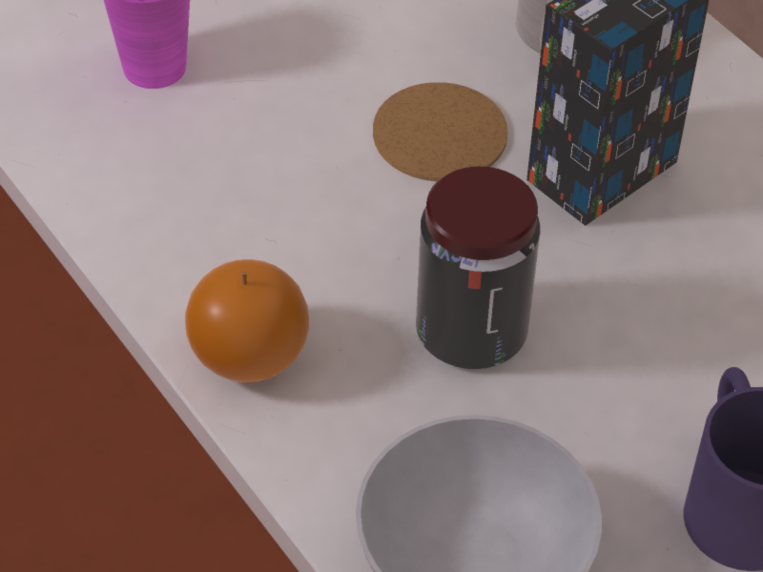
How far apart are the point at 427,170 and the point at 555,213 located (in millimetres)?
97

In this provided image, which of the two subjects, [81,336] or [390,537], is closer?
[390,537]

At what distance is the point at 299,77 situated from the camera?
1.381 metres

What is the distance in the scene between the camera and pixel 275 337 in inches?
45.20

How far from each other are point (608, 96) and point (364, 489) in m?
0.312

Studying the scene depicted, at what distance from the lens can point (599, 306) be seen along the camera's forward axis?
1.241m

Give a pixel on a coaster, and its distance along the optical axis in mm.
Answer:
(439, 130), 1342 mm

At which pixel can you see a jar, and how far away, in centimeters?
[477,267], 112.2 centimeters

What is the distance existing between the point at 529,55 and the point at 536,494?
41.3 cm

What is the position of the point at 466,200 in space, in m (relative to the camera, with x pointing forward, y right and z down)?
(1.133, 0.053, -0.053)

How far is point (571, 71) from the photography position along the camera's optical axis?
1.205 m

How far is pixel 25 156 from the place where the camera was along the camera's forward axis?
1.323 metres

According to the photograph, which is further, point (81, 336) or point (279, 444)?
point (81, 336)

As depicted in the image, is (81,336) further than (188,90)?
Yes

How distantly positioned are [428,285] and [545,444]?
0.128 meters

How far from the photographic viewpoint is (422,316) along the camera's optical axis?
1.189 meters

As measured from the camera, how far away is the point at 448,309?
1158 mm

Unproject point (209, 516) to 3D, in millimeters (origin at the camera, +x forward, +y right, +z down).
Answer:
(2017, -190, 254)

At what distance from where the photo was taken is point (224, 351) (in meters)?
1.147
